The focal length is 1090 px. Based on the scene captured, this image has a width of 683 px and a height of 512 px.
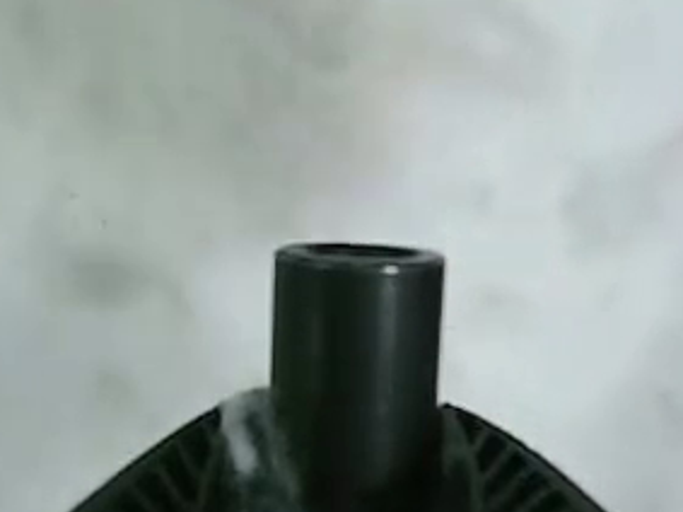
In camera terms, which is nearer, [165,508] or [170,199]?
[165,508]

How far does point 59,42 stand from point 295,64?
0.034 meters

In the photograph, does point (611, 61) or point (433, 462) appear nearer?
point (433, 462)

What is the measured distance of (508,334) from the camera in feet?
0.541

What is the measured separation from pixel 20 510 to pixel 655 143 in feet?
0.368

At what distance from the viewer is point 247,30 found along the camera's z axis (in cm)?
15.7

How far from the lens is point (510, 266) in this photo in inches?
6.42

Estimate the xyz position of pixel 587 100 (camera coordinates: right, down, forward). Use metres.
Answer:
(0.036, -0.023, 0.158)

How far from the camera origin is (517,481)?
0.380 feet

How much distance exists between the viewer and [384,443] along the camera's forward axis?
0.379ft

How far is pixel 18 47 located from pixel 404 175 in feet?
0.191

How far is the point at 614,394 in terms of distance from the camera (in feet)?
0.545

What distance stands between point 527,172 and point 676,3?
32 millimetres

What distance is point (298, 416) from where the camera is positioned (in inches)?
4.59

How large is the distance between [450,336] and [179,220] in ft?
0.145

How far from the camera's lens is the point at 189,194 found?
162 millimetres

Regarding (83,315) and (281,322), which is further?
(83,315)

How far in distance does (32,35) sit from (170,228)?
33mm

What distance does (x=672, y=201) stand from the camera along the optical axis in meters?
0.161

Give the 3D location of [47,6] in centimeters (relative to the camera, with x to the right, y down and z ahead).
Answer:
(-4.2, -3.5, 15.7)

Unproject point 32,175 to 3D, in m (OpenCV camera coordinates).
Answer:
(-0.045, -0.012, 0.161)
